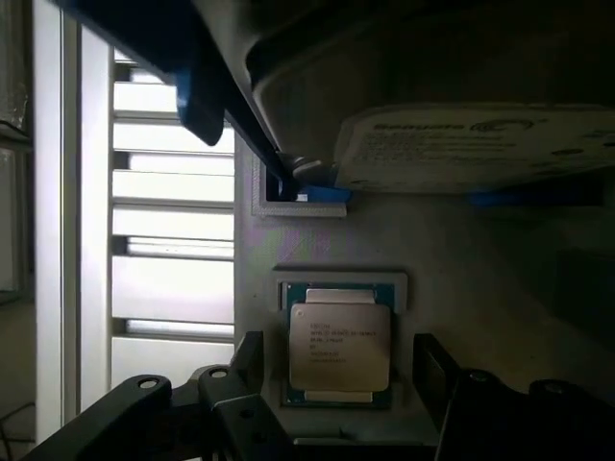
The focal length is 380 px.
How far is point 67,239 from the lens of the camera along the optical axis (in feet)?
0.59

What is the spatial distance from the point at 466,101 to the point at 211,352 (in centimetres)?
16.7

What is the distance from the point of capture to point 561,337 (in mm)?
168

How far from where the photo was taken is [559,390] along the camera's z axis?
0.10 meters

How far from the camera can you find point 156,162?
0.578ft

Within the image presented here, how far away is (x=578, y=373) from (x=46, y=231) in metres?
0.25

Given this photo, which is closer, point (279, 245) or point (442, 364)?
point (442, 364)

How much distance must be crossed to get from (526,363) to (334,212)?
0.12m

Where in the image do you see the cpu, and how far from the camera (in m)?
(341, 347), 0.158 m

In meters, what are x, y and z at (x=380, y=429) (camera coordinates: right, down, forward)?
(0.034, 0.090, 0.174)

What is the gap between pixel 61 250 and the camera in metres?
0.18

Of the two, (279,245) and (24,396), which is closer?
(279,245)

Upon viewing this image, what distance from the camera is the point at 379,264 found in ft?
0.55

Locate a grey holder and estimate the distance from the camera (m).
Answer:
(341, 279), 0.161 m

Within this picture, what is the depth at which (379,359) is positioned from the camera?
0.16 m

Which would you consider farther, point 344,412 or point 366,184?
point 344,412

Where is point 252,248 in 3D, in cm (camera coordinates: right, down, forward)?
(-2.4, 0.6, 17.0)

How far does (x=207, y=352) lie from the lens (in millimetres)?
180

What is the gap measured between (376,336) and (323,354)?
23 mm
